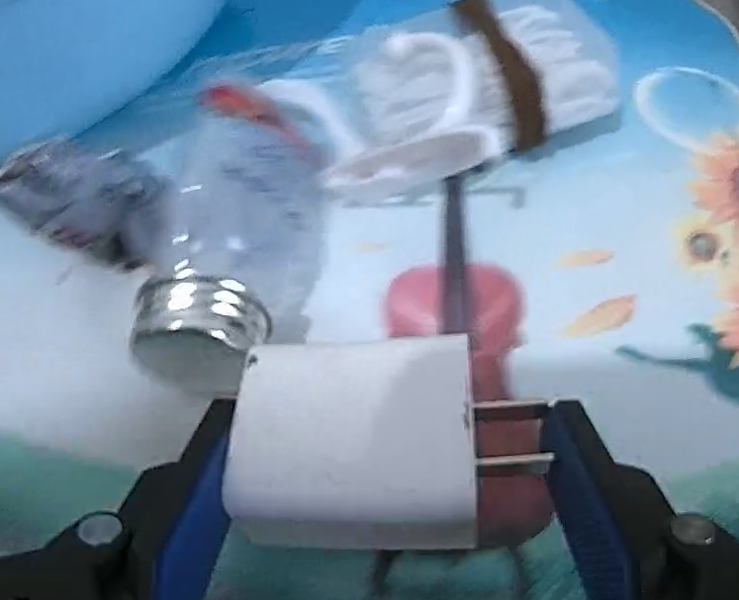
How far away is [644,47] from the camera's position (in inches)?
8.20

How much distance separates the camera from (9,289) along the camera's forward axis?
0.573 ft

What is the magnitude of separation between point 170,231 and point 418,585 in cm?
9.7

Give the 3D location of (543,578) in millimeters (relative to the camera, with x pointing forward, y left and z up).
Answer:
(112, -35, -58)

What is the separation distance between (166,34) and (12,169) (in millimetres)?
89

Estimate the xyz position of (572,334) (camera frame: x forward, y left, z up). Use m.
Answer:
(0.143, -0.050, -0.009)

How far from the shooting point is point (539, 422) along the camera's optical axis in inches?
4.78

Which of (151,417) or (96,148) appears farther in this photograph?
(96,148)

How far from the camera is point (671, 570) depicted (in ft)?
0.224

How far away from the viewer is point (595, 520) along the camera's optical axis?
83 mm

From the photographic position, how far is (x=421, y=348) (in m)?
0.112

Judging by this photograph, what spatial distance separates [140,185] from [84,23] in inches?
2.62

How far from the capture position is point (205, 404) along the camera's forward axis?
14.4cm

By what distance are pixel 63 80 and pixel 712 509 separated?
0.739ft

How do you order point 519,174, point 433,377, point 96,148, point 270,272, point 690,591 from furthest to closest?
1. point 96,148
2. point 519,174
3. point 270,272
4. point 433,377
5. point 690,591

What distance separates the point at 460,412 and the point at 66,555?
6.7 cm

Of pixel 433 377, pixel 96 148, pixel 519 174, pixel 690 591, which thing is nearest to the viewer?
pixel 690 591

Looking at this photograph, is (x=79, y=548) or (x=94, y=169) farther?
(x=94, y=169)

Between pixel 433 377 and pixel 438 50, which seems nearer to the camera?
pixel 433 377

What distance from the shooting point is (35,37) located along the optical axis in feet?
0.512

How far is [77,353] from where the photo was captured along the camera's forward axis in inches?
6.17

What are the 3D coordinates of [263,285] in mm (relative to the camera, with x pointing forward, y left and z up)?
(139, 24, 3)

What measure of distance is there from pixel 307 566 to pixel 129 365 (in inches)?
2.83
